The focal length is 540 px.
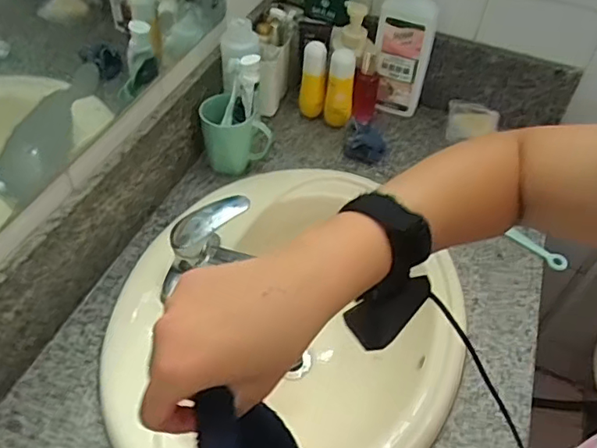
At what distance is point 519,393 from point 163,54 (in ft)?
2.351

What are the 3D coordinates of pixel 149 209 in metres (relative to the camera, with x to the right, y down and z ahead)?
(-0.220, -0.022, 0.818)

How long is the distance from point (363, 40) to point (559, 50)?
0.399 metres

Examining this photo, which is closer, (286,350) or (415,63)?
(286,350)

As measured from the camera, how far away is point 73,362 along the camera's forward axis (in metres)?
0.686

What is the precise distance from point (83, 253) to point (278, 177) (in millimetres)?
310

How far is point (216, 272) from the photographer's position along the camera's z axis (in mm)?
332

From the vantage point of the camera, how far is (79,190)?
2.164ft

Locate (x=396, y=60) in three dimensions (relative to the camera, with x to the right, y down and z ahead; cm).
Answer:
(17.3, -29.0, 92.9)

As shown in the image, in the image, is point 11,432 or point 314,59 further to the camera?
point 314,59

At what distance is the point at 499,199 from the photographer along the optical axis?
1.257 feet

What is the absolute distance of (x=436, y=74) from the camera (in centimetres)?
99.1

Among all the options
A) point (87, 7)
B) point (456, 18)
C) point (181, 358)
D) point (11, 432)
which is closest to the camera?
point (181, 358)

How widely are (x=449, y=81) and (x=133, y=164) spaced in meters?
0.598

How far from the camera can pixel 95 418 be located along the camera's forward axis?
0.642m

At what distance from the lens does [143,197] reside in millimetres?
791

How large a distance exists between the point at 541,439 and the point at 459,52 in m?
0.994

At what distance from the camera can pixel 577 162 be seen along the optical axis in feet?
1.147

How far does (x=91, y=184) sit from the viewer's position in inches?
26.43

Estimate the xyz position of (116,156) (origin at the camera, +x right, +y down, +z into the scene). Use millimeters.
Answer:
(-231, -87, 703)

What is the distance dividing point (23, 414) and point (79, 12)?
0.844 m

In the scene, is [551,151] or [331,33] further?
[331,33]

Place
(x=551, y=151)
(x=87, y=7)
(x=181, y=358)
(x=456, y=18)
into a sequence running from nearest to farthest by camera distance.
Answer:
(x=181, y=358)
(x=551, y=151)
(x=456, y=18)
(x=87, y=7)
